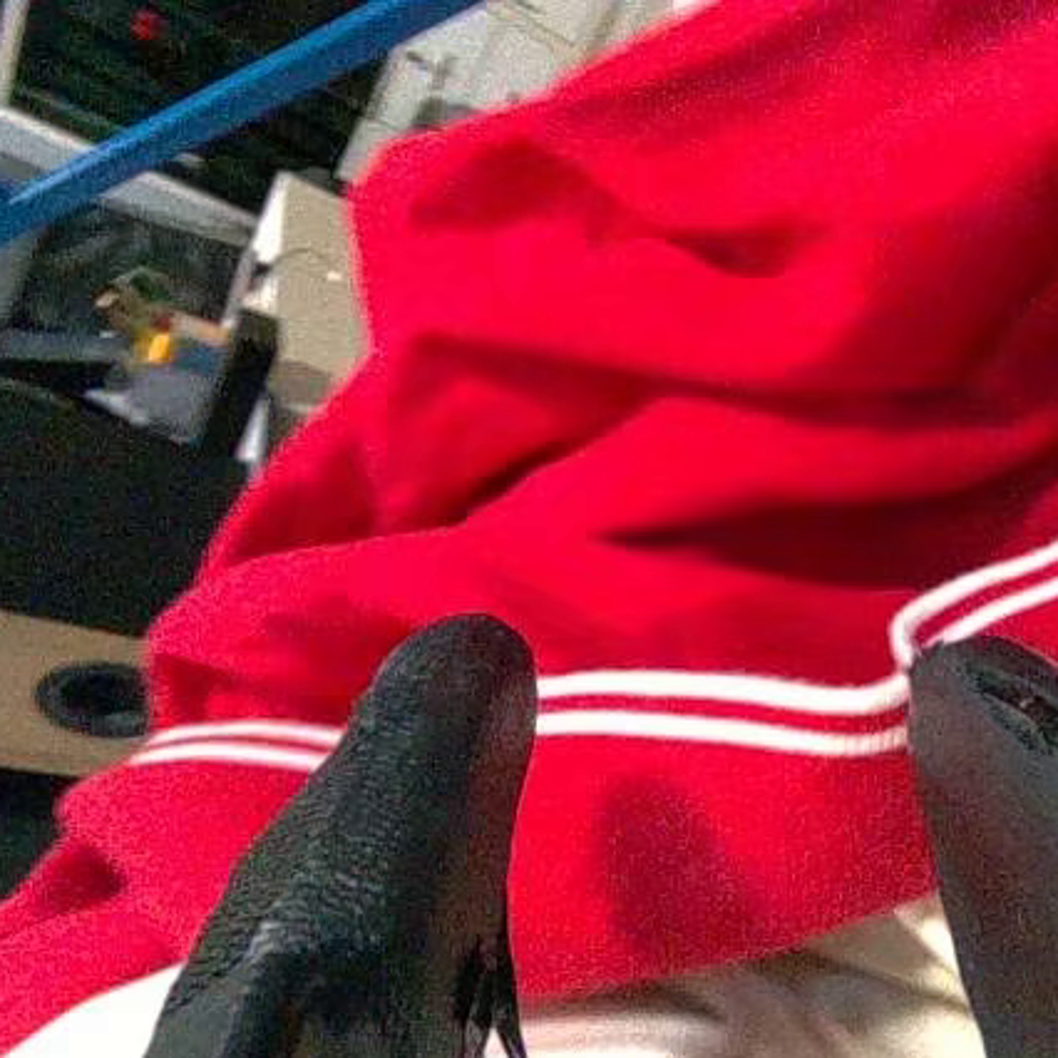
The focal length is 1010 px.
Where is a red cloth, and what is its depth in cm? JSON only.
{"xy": [771, 329], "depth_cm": 14.0}
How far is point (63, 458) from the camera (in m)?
0.902
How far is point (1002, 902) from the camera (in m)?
0.080
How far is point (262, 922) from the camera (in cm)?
6.0
